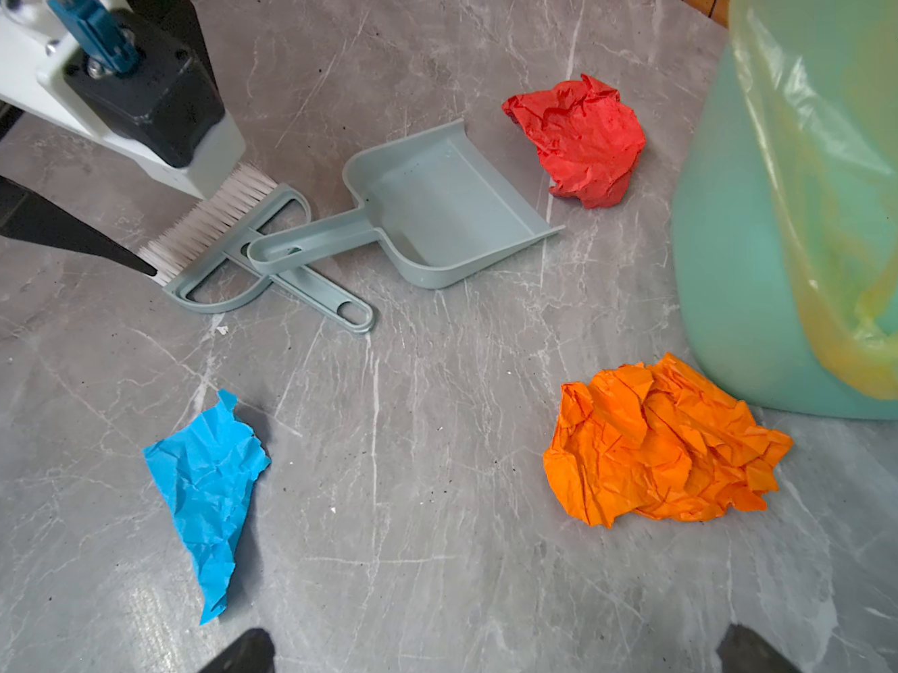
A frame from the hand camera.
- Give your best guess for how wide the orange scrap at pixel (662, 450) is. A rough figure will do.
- 12 cm
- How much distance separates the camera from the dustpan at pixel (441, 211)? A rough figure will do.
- 33 cm
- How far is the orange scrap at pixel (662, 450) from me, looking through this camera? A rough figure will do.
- 24 cm
